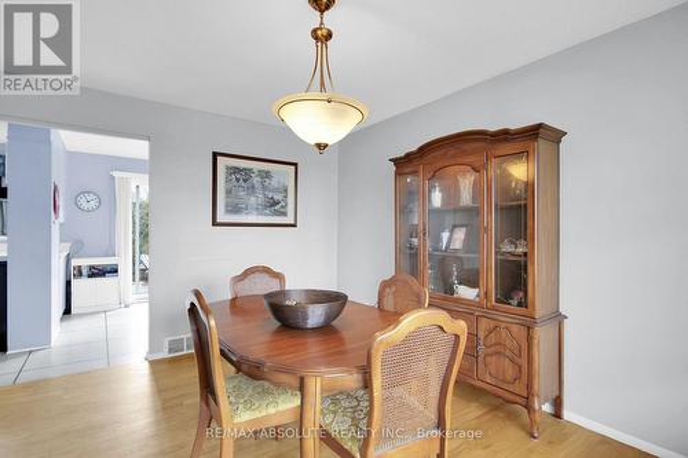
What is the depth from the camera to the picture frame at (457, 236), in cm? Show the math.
Opposite edges: (460, 226), (455, 251)
Real span across the line of sight ≈ 19.6 cm
Span in the image = √((460 − 455)² + (251 − 226)²) = 25 px
Focal length ≈ 350 px
Distance from the camera = focal length × real span ÷ span in the image = 350 × 19.6 ÷ 25 = 274.4 cm
